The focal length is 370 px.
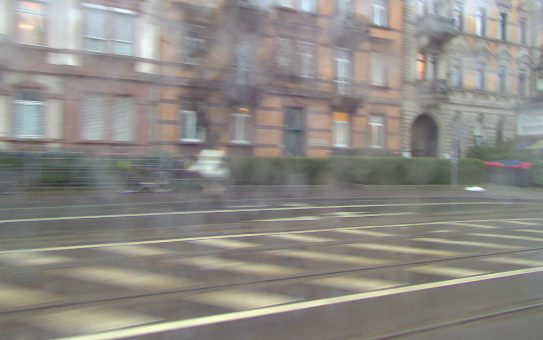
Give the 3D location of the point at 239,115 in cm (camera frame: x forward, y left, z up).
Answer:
(1924, 169, 280)

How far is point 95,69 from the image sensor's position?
1594 cm

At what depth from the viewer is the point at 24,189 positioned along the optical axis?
1147 cm

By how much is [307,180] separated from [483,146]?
16.8 meters

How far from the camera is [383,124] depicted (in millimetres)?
22701

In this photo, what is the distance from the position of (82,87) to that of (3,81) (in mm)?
2904

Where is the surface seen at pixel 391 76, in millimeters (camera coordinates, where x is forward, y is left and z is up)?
(22699, -7518, 5616)

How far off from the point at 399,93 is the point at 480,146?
292 inches

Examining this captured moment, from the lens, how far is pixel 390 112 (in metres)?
22.8

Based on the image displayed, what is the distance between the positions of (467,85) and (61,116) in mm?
24891

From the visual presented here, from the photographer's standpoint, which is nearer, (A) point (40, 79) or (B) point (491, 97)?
(A) point (40, 79)

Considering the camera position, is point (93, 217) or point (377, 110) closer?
point (93, 217)

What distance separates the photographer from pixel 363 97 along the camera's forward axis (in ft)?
68.4

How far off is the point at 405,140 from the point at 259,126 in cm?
989

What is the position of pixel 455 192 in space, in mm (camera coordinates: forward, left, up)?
(14386, -7174, -847)

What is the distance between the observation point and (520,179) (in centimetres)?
2022

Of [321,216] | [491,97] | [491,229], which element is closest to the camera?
[491,229]

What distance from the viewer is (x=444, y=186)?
55.2 feet

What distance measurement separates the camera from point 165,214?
1317 cm

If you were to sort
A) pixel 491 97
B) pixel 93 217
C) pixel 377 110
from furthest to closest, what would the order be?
pixel 491 97, pixel 377 110, pixel 93 217

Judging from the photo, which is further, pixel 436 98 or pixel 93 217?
pixel 436 98

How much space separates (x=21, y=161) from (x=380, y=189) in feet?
44.5

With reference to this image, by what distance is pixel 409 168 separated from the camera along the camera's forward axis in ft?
54.1
